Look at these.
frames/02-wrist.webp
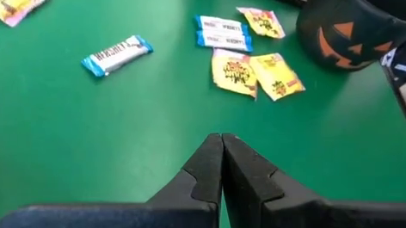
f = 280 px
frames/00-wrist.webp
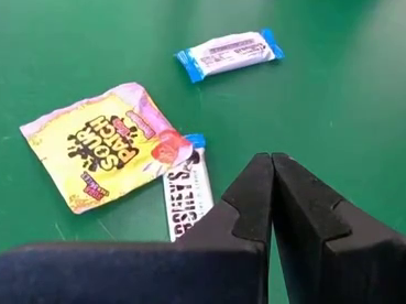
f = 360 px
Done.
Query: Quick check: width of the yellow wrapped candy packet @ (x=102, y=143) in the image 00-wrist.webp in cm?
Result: 7.7 cm
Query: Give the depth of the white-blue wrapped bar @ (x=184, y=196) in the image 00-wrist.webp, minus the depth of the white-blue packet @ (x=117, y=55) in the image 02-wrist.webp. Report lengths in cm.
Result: -14.2 cm
